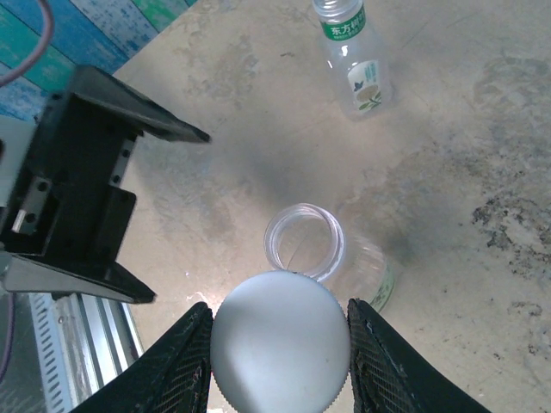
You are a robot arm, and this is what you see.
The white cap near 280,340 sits 9 centimetres from the camera.
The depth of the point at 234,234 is 41 centimetres.
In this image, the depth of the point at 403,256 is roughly 33 centimetres.
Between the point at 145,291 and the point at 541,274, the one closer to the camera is the point at 145,291.
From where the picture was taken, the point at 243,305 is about 9 centimetres away.
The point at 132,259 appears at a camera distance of 45 centimetres.
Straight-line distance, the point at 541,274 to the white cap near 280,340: 30 centimetres.
